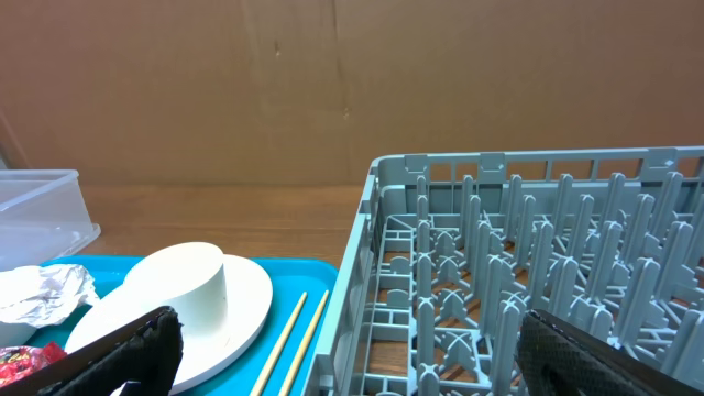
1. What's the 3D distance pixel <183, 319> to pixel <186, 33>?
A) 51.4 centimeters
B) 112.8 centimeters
A
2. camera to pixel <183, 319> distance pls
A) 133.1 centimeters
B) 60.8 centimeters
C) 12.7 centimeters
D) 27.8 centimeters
D
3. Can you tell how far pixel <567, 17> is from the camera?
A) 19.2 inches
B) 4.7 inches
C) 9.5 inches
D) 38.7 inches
A
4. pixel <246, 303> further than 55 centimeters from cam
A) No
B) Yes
A
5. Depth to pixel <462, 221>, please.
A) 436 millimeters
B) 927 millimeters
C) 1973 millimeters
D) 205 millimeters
A
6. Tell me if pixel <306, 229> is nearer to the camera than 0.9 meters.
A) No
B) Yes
B
